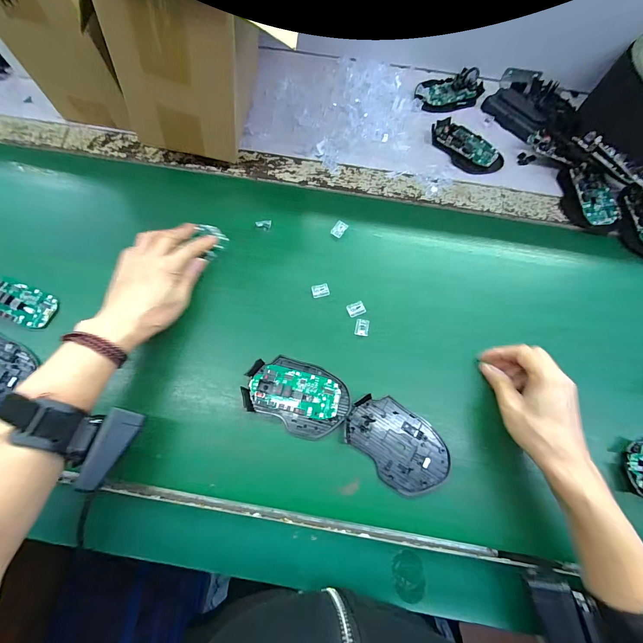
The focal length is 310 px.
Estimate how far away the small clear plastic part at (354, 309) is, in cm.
37.9
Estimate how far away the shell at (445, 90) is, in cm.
50.3
